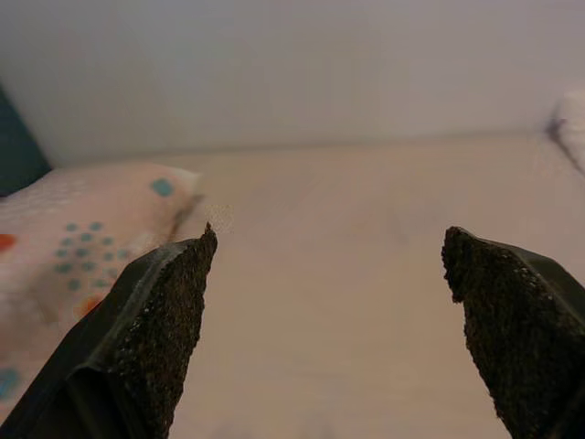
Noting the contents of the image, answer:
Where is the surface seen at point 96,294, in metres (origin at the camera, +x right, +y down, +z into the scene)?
(-0.252, 0.100, 0.480)

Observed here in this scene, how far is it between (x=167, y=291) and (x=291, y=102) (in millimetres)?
815

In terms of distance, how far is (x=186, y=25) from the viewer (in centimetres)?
78.1

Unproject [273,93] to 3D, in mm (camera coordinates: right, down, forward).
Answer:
(-39, -279, 836)

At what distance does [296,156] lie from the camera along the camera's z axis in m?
0.84

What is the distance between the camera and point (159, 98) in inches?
34.45

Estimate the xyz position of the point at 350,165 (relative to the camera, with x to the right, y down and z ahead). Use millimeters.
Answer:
(127, -112, 794)

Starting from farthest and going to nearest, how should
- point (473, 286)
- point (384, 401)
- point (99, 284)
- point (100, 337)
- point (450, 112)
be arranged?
point (450, 112)
point (99, 284)
point (384, 401)
point (473, 286)
point (100, 337)

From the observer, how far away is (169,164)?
2.954 feet

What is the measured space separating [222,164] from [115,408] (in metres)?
0.82

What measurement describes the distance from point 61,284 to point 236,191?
38.4 centimetres

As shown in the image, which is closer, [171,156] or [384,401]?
[384,401]

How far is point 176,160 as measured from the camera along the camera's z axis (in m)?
0.91

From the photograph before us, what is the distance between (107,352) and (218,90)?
2.814 feet

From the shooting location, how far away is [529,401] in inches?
2.71

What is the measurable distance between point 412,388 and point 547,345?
0.38 meters

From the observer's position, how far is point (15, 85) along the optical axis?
906 mm

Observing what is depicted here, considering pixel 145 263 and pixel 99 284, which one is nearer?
pixel 145 263

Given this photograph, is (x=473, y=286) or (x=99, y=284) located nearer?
(x=473, y=286)

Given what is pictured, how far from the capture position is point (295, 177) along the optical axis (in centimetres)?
78.4

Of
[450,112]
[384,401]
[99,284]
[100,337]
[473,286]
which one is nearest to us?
[100,337]

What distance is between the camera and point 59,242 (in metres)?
0.49

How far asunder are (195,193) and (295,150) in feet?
0.83
